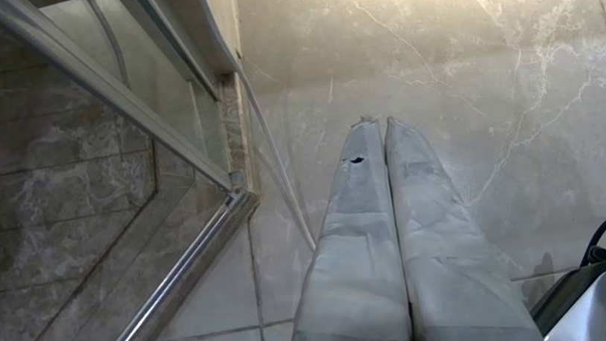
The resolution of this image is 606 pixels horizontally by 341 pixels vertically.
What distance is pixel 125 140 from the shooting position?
608 millimetres

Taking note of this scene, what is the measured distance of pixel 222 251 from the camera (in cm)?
58.0

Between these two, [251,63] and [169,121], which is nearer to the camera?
[169,121]

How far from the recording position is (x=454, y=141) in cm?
61.0

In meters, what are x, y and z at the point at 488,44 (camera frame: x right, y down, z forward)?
(0.252, -0.173, 0.643)

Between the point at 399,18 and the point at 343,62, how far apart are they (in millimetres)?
105

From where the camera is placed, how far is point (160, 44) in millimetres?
433

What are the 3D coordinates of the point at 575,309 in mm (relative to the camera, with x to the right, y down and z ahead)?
(198, 102, 341)

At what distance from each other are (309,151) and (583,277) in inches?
13.75

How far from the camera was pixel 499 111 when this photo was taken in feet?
2.026

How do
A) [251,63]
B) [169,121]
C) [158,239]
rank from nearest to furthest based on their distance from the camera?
[169,121]
[158,239]
[251,63]

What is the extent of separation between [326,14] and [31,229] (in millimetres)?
454

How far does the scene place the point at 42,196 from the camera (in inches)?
23.08

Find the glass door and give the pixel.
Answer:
(50,56)

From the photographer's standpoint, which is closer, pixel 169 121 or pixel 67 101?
pixel 169 121

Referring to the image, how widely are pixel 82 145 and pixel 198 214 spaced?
0.178 m

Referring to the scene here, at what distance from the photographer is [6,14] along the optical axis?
0.701ft

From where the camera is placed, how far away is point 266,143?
61.9cm
